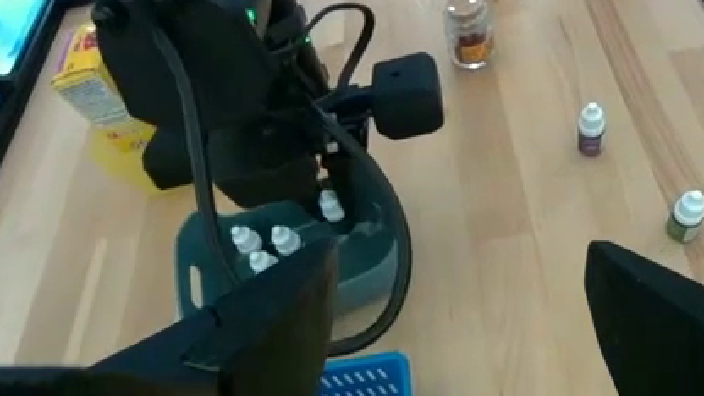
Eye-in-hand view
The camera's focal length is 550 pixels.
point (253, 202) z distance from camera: 11.9in.
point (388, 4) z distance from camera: 22.1in.
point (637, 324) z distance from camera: 3.3in.
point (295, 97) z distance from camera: 11.2in.
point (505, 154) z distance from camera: 16.7in.
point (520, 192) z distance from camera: 15.9in.
